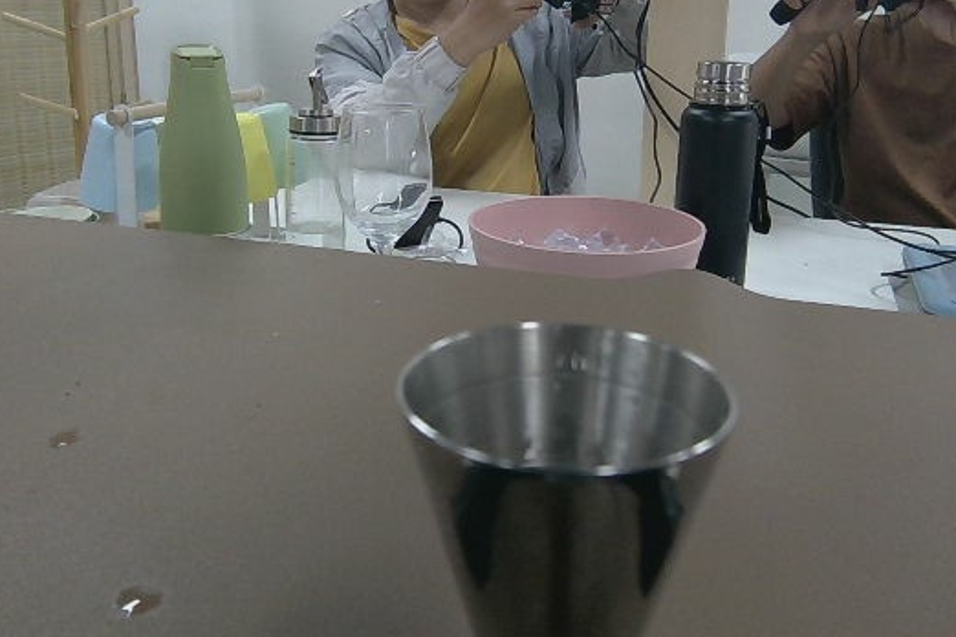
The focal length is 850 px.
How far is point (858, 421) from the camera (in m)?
0.360
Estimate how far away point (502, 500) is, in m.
0.103
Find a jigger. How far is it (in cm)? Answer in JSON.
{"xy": [568, 440], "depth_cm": 14.2}
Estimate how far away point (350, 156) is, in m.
0.645
